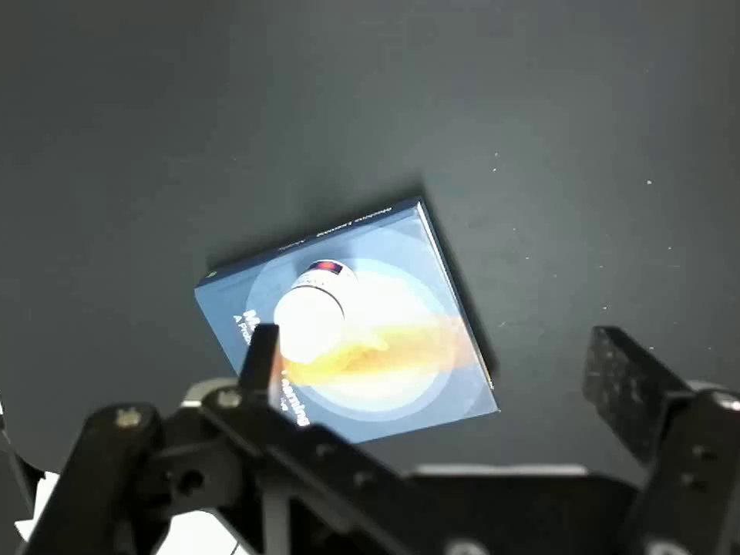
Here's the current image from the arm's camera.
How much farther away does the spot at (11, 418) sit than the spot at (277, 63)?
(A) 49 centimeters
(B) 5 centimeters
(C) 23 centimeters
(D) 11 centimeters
(C)
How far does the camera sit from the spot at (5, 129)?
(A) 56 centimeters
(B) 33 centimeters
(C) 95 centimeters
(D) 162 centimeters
(A)
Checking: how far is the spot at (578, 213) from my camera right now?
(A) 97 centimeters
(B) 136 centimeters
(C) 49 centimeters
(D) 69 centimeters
(C)
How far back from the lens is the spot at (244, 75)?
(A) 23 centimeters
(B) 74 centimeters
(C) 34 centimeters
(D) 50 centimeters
(D)
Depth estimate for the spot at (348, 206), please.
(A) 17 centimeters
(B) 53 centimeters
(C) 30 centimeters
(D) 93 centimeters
(B)
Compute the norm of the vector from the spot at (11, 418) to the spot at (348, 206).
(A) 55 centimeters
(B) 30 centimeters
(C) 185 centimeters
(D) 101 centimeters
(A)
